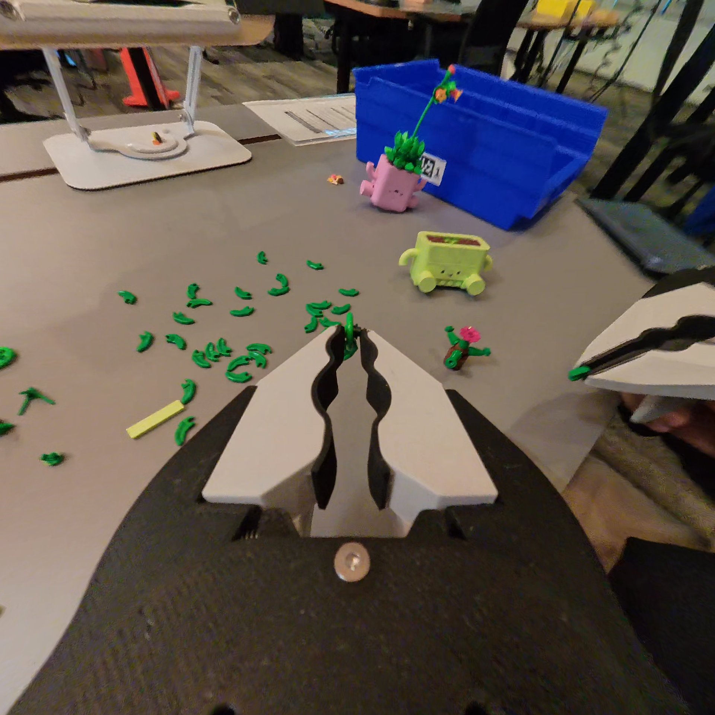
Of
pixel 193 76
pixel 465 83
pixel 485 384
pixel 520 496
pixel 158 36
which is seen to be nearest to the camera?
pixel 520 496

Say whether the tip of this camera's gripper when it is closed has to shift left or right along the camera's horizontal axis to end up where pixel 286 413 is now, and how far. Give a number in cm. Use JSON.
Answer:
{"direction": "left", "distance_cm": 2.0}

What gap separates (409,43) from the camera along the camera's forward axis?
1793 mm

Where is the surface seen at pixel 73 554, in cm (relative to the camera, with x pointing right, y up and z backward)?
(-14.2, -9.8, -15.0)

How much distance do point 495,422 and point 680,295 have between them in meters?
0.125

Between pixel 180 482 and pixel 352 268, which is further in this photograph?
pixel 352 268

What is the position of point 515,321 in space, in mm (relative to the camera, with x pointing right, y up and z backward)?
(153, 34, -290)

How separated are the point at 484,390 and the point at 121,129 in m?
0.605

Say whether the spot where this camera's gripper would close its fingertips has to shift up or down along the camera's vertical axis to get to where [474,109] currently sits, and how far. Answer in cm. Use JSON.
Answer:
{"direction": "up", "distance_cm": 39.2}

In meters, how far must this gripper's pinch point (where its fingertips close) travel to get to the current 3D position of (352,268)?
0.177

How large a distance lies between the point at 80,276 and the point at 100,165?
8.43 inches

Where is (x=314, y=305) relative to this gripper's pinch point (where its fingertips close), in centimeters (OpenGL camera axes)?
(-3.8, 3.2, -11.7)

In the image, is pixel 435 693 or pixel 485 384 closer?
pixel 435 693

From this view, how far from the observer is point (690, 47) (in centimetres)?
361.6

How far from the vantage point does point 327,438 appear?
77 mm

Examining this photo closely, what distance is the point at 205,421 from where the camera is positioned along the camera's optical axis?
19.8cm

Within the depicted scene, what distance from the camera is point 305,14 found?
37.2 centimetres

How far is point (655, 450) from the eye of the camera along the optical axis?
0.237 meters

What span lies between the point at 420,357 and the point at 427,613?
8.46 inches

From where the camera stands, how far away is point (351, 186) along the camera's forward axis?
42.2 centimetres

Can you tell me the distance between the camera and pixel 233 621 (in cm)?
4.4

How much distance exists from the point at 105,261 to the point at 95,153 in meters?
0.234

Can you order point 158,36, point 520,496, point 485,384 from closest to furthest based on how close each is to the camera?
point 520,496 < point 485,384 < point 158,36

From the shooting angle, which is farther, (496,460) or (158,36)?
(158,36)

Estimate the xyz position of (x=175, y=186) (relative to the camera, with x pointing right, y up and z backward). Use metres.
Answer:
(-0.225, 0.212, -0.370)

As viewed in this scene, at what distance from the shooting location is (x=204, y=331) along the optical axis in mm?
242

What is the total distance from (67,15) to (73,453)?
0.349m
